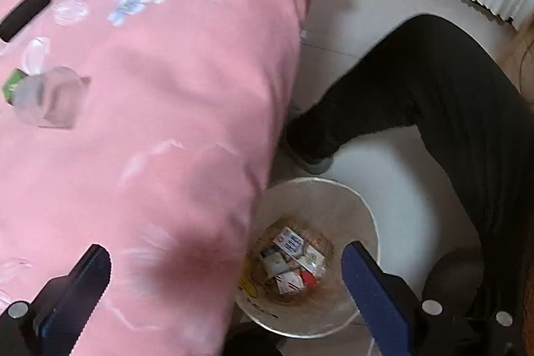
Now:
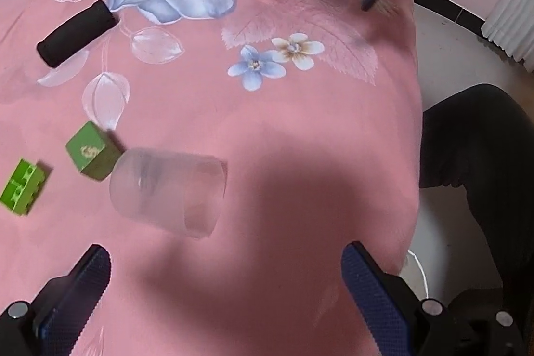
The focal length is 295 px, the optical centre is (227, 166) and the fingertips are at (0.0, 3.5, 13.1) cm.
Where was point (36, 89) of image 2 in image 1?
out of view
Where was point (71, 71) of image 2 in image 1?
[17, 41]
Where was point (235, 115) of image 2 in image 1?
[104, 45]
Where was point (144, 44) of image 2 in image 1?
[63, 13]
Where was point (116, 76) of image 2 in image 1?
[43, 38]
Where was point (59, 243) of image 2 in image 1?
out of view
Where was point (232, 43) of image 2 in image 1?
out of view
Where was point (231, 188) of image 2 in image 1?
[90, 94]
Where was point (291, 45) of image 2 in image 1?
out of view
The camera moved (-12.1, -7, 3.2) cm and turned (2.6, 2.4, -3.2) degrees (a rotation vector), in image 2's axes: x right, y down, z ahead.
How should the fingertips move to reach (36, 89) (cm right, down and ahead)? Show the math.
In image 1: out of view, so can't triangulate
Depth by eye ≈ 24.4 cm
Right of the camera ≈ -19.2 cm
Down from the camera ≈ -7.7 cm
From the fingertips = (right, down, depth) − fingertips = (-19.2, -7.7, 24.4) − (0.0, 3.5, 13.1) = (-19.2, -11.2, 11.3) cm
Would the fingertips close on that exact spot? no
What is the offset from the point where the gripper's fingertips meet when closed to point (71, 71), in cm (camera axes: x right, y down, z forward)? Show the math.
In image 1: (17, 41)
Lens distortion: too large to triangulate
Depth by eye ≈ 24.6 cm
Right of the camera ≈ -15.2 cm
Down from the camera ≈ -9.2 cm
From the fingertips = (right, down, depth) − fingertips = (-15.2, -9.2, 24.6) − (0.0, 3.5, 13.1) = (-15.2, -12.7, 11.5) cm
Would the fingertips close on that exact spot? no
